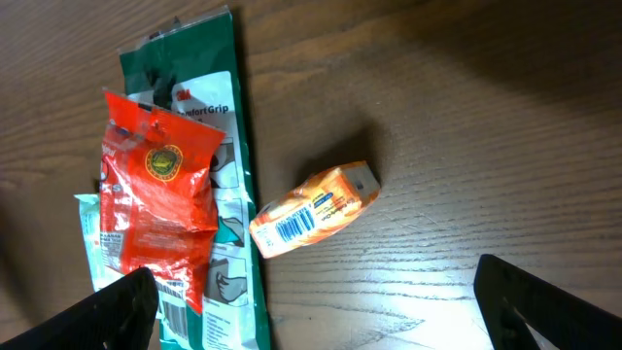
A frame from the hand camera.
The approach-axis offset between the TCP and the long dark green pouch at pixel (180, 66) is 194 mm.
In the plane at right angles to the fingers, the tool must move to align with the long dark green pouch at pixel (180, 66) by 105 mm to the left and 45 mm up.
To be in line with the packet at pixel (301, 219), the fingertips should slide 4 mm to the left.
Right now, the red snack bag at pixel (158, 205) is 172 mm from the gripper tips.
Looking through the camera, the packet at pixel (301, 219) is about 178 mm away.
